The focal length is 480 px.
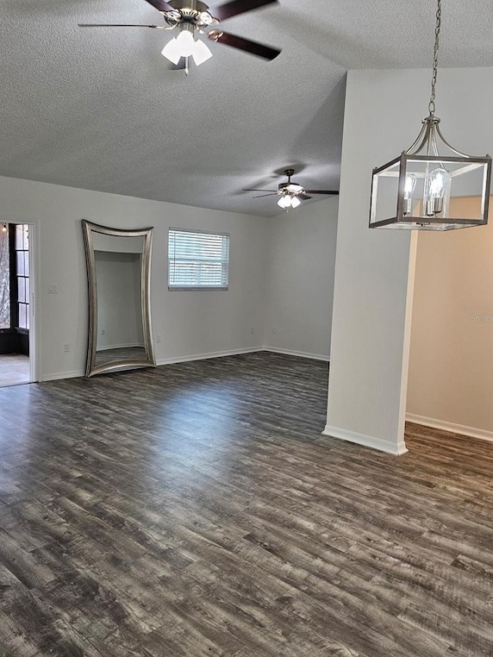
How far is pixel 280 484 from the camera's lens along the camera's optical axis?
334 centimetres

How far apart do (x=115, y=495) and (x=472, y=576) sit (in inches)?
81.9

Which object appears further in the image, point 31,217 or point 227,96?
point 31,217

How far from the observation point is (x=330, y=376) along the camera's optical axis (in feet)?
14.4

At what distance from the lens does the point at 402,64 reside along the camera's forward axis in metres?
3.74

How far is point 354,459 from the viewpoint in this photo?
12.7ft

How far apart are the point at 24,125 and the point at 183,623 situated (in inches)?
167

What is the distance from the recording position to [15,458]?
3625mm

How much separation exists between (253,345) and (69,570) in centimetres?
687

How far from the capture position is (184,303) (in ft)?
25.2

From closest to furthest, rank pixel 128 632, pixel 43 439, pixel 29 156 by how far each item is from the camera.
pixel 128 632
pixel 43 439
pixel 29 156

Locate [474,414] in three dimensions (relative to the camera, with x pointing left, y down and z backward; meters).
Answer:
(-2.12, 0.80, -4.53)

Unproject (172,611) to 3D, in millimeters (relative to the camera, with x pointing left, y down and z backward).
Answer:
(316, 1211, -2079)

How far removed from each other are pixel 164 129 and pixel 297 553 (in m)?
4.00

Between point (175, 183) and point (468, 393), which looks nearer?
point (468, 393)

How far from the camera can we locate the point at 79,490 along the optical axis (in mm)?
3158

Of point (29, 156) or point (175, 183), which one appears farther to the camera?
point (175, 183)

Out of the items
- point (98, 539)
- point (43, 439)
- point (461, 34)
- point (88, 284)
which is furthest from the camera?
point (88, 284)

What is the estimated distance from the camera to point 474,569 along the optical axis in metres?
2.49

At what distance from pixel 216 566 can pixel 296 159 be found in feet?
16.0

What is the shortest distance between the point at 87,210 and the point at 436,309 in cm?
443

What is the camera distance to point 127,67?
3.59m

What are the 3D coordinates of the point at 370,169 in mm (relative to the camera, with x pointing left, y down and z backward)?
(-1038, -1337, -4025)
